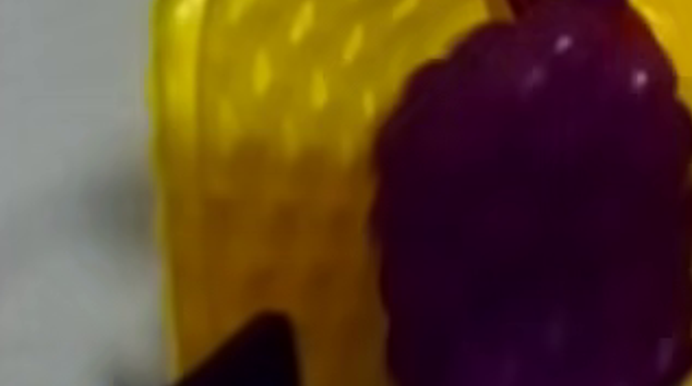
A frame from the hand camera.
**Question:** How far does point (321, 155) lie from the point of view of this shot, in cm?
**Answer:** 23.4cm

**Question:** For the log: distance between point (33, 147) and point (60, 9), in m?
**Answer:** 0.060m

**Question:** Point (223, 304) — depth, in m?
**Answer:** 0.199m

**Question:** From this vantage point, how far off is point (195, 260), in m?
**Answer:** 0.194m

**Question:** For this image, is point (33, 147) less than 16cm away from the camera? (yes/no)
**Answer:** No

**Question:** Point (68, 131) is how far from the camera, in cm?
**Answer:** 34.2cm

